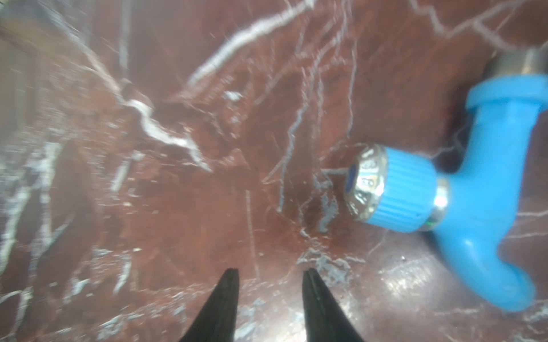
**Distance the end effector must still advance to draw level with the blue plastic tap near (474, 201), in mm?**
Something like 9 mm.

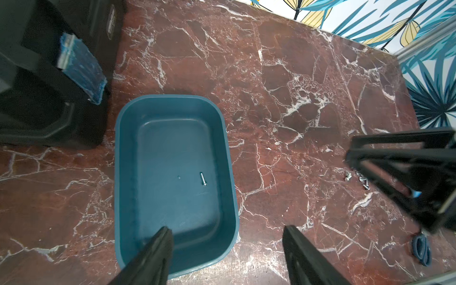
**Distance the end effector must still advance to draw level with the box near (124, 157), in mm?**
Something like 142 mm.

